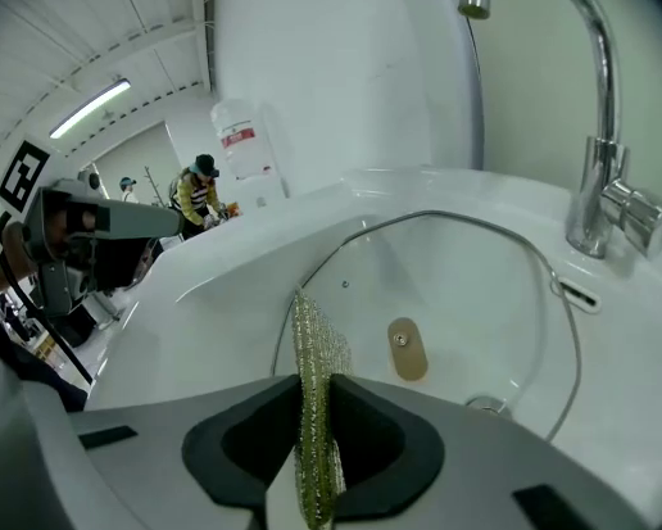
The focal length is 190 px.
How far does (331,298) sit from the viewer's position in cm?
26.0

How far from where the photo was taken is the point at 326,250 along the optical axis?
295mm

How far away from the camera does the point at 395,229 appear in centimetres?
26.7

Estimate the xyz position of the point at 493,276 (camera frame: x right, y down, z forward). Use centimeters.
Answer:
(17.3, 0.9, 17.5)

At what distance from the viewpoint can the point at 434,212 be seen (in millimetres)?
219

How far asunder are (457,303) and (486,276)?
0.051 m

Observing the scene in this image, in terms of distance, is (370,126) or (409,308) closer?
(409,308)

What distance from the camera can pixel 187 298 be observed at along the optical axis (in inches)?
8.35

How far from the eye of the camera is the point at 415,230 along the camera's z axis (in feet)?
0.828

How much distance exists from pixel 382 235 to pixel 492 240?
144mm

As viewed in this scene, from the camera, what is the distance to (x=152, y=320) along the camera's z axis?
17.5cm

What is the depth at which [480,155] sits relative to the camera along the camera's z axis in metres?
0.331

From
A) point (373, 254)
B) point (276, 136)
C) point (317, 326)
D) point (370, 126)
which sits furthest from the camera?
point (276, 136)

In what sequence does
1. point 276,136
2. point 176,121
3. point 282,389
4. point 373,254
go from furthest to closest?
1. point 176,121
2. point 276,136
3. point 373,254
4. point 282,389

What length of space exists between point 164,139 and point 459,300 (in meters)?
4.568

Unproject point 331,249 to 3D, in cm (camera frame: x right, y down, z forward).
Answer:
(0.1, -2.4, 29.7)

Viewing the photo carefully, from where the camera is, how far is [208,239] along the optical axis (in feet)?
1.165

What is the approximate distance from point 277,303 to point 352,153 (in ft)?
1.428

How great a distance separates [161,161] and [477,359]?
4.538 meters

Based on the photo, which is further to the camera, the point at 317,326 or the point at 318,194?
the point at 318,194

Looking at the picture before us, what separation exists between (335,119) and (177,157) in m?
3.921

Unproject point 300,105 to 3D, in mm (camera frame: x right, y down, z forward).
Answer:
(-98, -571, 590)
